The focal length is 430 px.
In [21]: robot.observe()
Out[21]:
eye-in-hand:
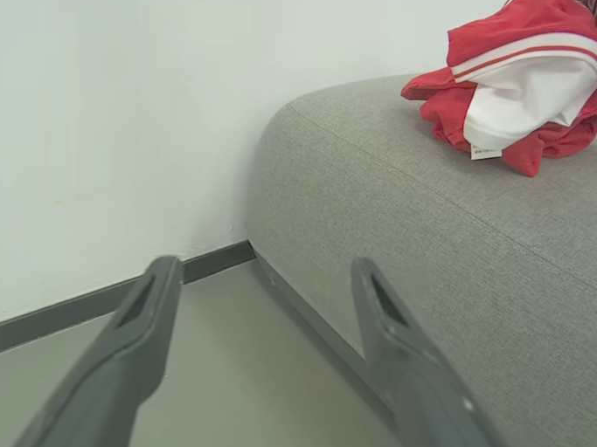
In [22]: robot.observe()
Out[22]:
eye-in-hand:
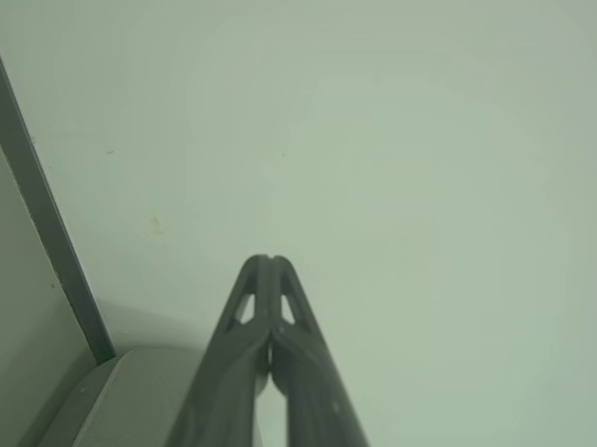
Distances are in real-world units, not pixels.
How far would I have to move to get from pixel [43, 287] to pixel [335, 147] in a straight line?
about 55.8 cm
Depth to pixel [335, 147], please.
about 60.3 cm
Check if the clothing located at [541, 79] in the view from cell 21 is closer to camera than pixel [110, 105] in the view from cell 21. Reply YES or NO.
YES
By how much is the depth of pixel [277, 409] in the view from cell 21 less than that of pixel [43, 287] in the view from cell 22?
14.4 cm
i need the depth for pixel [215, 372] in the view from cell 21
about 60.0 cm
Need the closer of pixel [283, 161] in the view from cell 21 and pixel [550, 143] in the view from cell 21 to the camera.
pixel [550, 143] in the view from cell 21
